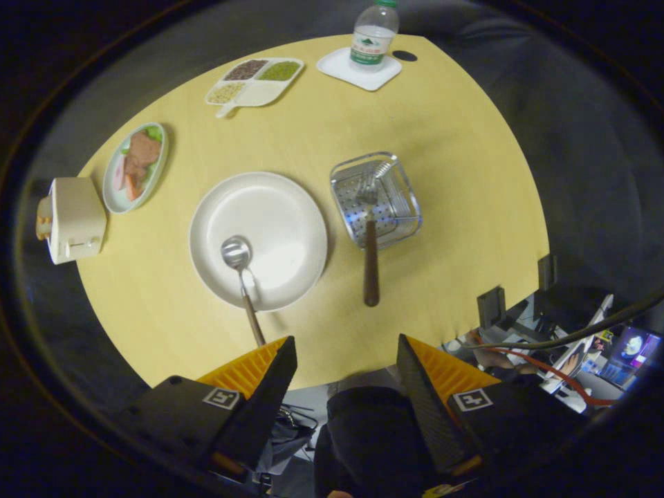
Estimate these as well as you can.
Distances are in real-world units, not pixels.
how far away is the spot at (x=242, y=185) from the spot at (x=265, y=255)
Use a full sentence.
The actual distance between the spot at (x=265, y=255) and the spot at (x=242, y=185) is close to 12.2 cm.
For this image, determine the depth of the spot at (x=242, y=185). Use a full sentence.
From where the picture was taken, the spot at (x=242, y=185) is about 29.5 cm away.
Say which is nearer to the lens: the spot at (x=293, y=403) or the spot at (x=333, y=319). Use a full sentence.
Comparing the spot at (x=293, y=403) with the spot at (x=333, y=319), the nearer to the camera is the spot at (x=333, y=319).
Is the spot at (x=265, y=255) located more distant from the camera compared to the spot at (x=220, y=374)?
Yes.
